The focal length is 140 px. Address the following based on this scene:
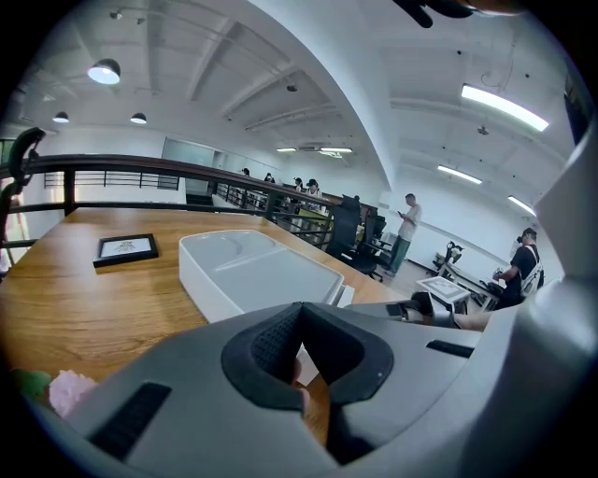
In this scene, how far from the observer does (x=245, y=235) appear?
0.324 meters

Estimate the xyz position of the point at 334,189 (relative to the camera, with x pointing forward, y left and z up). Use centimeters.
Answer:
(579.7, -149.7, 209.8)

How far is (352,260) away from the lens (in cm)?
177.0

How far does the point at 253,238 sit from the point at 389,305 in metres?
0.296

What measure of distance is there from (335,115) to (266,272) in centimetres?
500.4

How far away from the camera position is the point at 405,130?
291.8cm

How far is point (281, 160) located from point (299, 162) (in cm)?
89.7

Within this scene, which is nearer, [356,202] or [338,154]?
[356,202]

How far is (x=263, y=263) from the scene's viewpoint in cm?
24.1

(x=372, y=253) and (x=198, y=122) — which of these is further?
(x=198, y=122)

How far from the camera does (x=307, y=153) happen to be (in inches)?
243.71

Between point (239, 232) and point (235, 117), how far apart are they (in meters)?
7.007

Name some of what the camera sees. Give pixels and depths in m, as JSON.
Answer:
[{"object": "box", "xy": [252, 274], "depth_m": 0.202}]

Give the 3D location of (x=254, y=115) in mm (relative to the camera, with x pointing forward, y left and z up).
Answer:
(4317, 1759, 4753)

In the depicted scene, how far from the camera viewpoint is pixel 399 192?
4.645 meters

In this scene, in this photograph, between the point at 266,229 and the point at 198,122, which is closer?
the point at 266,229

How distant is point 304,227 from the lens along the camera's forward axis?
3048 millimetres

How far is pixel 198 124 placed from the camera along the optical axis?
386.0cm
